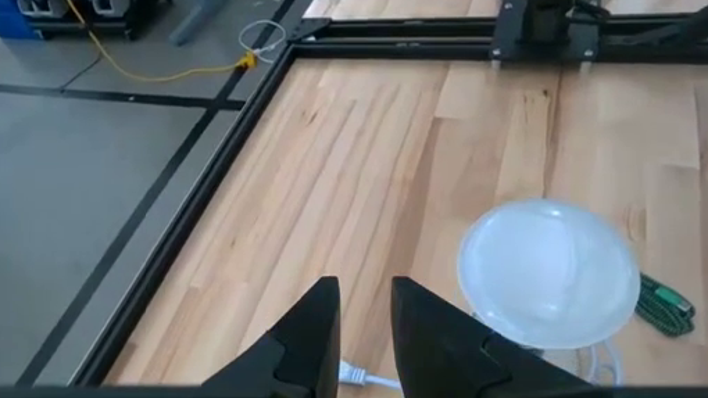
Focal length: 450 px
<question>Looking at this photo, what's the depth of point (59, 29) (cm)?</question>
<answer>Roughly 298.7 centimetres from the viewpoint.</answer>
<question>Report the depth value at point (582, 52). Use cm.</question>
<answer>Point (582, 52) sits about 57.5 centimetres away.</answer>
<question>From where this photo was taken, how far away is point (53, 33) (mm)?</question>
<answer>It's 3087 millimetres away.</answer>
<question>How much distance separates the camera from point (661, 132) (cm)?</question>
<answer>50.7 centimetres.</answer>
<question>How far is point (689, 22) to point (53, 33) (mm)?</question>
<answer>Best guess: 3705 millimetres.</answer>
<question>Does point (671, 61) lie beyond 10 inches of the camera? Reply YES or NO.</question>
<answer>YES.</answer>
